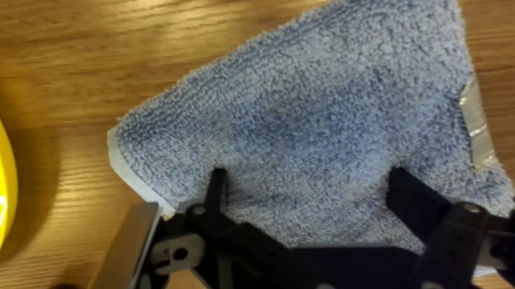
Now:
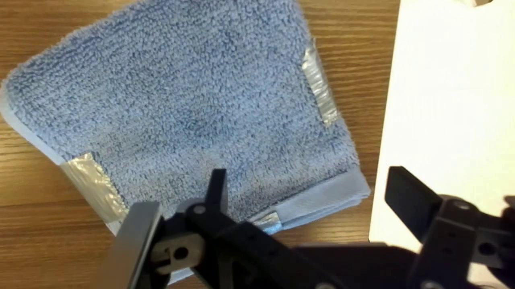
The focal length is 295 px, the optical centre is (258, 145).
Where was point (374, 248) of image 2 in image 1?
on the gripper
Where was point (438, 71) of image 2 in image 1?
out of view
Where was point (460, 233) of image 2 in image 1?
on the gripper
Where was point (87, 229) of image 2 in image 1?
out of view
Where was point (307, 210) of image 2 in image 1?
out of view
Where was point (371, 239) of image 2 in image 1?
out of view
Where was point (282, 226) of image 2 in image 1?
out of view
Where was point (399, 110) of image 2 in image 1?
out of view
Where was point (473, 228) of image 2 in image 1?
on the gripper
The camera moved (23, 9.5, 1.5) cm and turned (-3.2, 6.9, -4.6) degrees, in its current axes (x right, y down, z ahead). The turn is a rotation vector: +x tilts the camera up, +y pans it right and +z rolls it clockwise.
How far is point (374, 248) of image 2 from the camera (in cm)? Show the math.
Match in image 1: it moves with the camera, so can't triangulate
Depth: about 9.5 cm
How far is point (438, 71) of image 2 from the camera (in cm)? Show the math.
Match in image 1: out of view, so can't triangulate
Depth: about 18.5 cm
